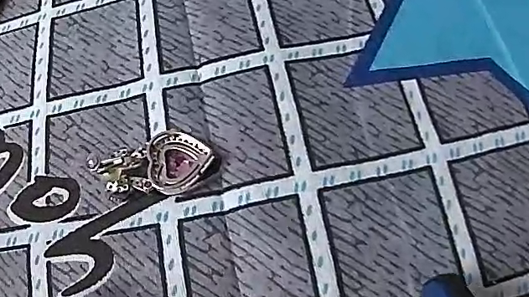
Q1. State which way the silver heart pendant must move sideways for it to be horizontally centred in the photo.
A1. right

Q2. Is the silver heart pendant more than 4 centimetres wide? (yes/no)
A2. no

